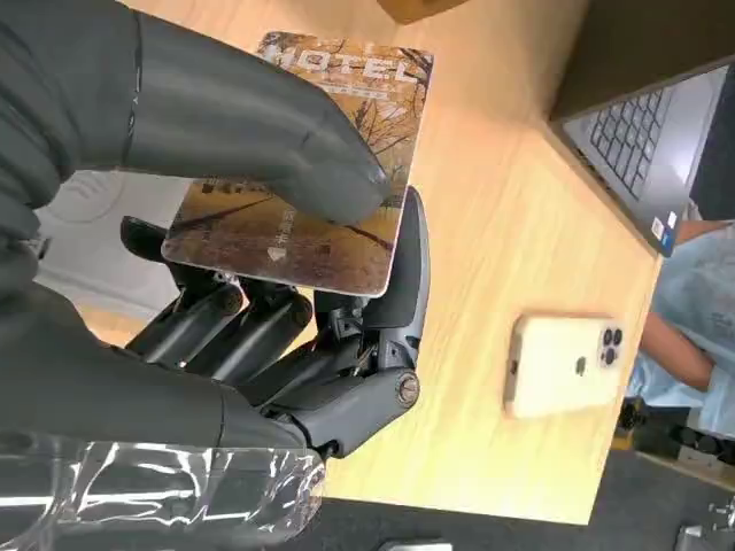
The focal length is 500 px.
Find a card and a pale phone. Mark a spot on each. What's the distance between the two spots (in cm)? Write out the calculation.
Card: pixel (239, 234), depth ≈ 12.2 cm
Pale phone: pixel (564, 373), depth ≈ 40.4 cm
Offset across the image ≈ 20.6 cm
Depth offset = 40.4 - 12.2 = 28.2 cm
Straight-line distance = √(offset across the image² + depth offset²) = √(20.6² + 28.2²) = 34.9 cm
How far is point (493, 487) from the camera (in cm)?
37.8
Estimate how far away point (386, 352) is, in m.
0.128
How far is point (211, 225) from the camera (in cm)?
12.4
